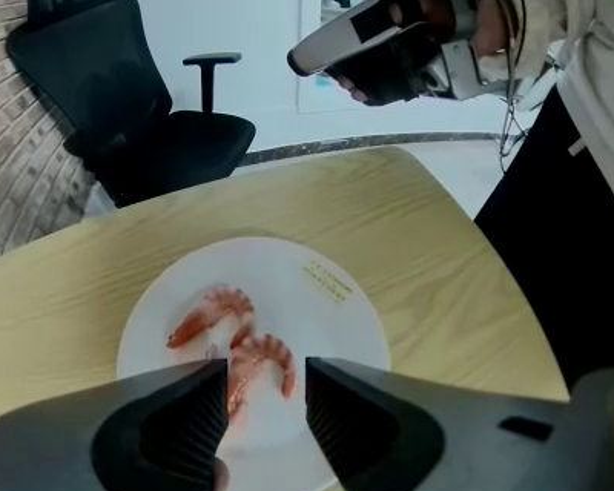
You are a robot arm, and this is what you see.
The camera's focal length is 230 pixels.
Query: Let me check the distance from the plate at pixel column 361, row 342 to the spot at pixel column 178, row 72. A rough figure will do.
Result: The distance from the plate at pixel column 361, row 342 to the spot at pixel column 178, row 72 is 122 cm.
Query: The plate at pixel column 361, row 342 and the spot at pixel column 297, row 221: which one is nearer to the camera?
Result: The plate at pixel column 361, row 342 and the spot at pixel column 297, row 221 differ in depth, and the closer of them is the plate at pixel column 361, row 342.
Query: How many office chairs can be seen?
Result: Just one
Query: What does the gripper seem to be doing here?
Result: It seems to be picking up or placing shrimp on a plate.
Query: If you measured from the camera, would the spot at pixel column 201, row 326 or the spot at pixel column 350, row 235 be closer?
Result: Checking the spot at pixel column 201, row 326 against the spot at pixel column 350, row 235, the one with less depth is the spot at pixel column 201, row 326.
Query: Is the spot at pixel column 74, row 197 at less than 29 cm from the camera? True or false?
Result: false
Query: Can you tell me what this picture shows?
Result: A gripper with dark fingertips reaches over a white plate of shrimp on a light wooden table, with a black office chair behind it and a person standing at the right holding a device.
